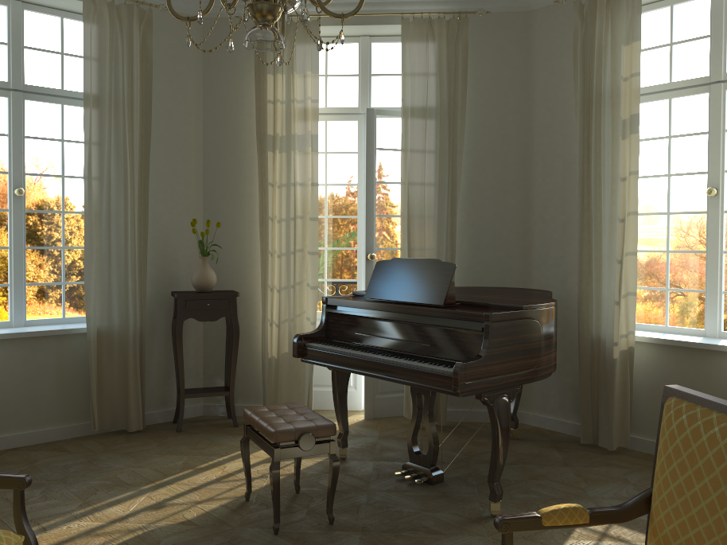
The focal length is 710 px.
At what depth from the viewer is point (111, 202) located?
18.0 feet

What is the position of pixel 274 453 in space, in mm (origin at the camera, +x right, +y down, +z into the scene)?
(-466, 945, 3691)

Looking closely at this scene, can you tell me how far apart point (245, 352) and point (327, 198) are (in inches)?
61.5

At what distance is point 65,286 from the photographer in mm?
5768

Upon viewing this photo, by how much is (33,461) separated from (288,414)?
2136mm

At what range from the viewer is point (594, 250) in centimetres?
532

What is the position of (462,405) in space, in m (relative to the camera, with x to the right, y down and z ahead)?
(0.85, 1.14, 6.10)

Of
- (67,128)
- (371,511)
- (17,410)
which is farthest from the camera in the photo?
(67,128)

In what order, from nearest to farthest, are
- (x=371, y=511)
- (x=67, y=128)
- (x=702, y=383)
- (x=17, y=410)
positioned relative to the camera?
(x=371, y=511), (x=702, y=383), (x=17, y=410), (x=67, y=128)

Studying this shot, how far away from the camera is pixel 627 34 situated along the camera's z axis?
198 inches

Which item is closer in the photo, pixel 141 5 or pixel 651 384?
pixel 651 384

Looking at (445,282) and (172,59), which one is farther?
(172,59)

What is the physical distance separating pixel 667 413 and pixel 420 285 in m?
2.30

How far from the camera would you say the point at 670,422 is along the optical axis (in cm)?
214

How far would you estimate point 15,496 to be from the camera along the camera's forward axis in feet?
8.21

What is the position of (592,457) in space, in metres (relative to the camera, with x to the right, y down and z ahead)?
(1.64, 1.33, 5.09)

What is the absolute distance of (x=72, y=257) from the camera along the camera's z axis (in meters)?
5.80

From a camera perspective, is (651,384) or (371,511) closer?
(371,511)

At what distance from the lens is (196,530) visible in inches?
149

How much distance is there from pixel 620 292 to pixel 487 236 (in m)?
1.32

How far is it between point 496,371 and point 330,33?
3727mm

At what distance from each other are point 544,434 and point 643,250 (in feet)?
5.45

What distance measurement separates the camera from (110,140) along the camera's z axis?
18.0 feet
